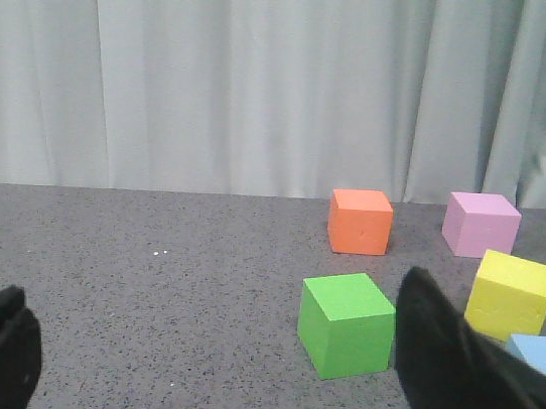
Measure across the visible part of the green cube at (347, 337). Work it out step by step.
Real span ≈ 8.4 cm
Opposite edges: (342, 275), (351, 375)
Apparent span = √((351 − 342)² + (375 − 275)²) = 100 px
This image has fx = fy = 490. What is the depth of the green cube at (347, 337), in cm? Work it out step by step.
Distance from the camera = focal length × real span / apparent span = 490 × 8.4 / 100 = 41.2 cm
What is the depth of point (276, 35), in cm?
66.0
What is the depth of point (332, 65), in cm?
66.5
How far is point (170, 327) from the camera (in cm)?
47.1
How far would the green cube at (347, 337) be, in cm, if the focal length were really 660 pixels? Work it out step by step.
Distance from the camera = focal length × real span / apparent span = 660 × 8.4 / 100 = 55.4 cm
